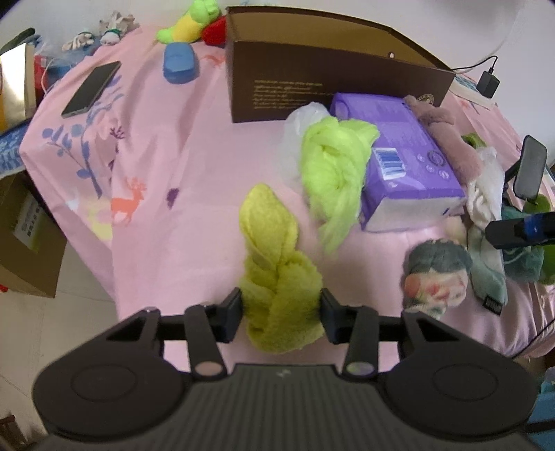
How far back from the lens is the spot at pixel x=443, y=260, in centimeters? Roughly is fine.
18
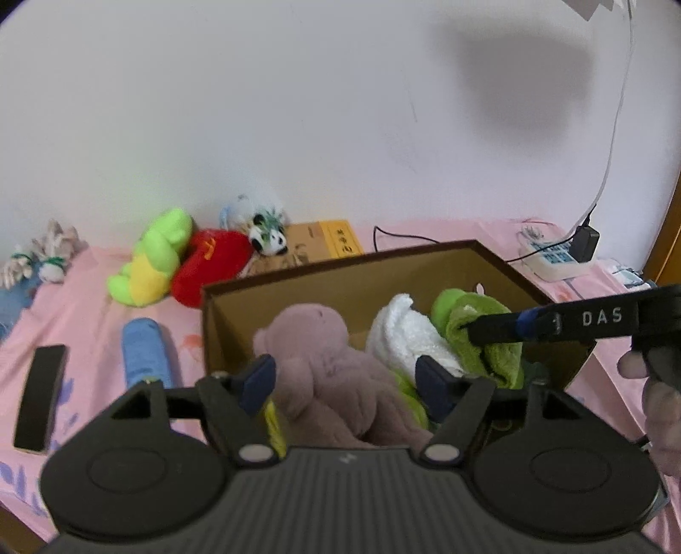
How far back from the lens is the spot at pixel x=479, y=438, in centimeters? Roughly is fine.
7
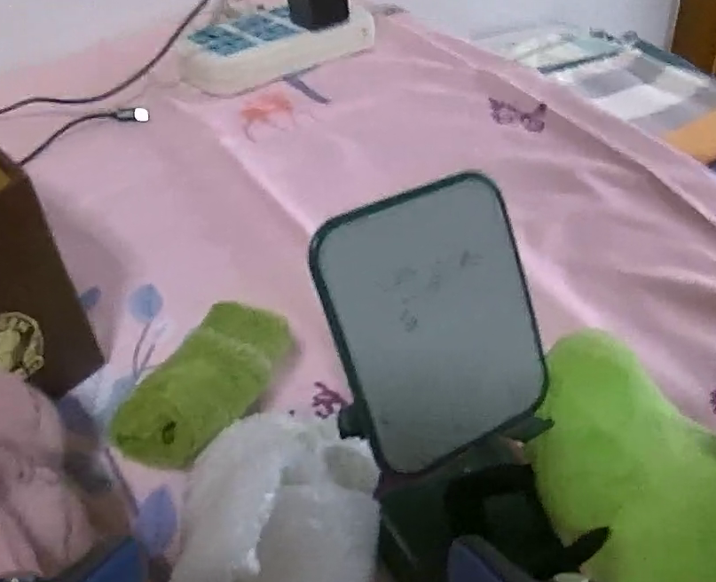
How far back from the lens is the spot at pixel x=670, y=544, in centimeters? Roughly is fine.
17
